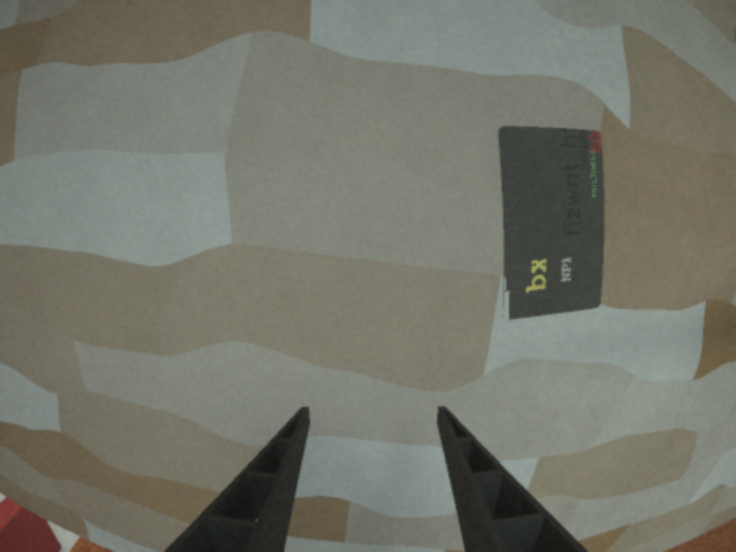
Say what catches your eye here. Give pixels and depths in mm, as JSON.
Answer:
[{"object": "card", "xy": [551, 220], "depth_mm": 153}]

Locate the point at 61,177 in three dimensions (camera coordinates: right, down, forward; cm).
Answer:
(-15.8, -5.1, 14.5)

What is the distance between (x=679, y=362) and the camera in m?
0.174

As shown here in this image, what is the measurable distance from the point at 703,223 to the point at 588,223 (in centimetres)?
9.0

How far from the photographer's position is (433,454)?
180 mm

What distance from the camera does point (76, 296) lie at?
0.159 meters

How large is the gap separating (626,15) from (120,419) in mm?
356

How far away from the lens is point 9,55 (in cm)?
12.5

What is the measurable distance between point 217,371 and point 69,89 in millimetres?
167

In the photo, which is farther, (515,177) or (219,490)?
(219,490)

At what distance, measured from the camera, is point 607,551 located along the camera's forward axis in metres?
0.215

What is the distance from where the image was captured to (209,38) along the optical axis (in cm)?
13.4

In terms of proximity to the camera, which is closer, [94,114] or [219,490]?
[94,114]

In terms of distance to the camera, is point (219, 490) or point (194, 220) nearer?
point (194, 220)

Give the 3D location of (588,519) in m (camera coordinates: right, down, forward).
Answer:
(0.160, 0.177, 0.201)

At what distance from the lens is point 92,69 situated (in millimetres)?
133

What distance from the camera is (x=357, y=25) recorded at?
0.135 meters

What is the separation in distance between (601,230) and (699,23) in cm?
16.1
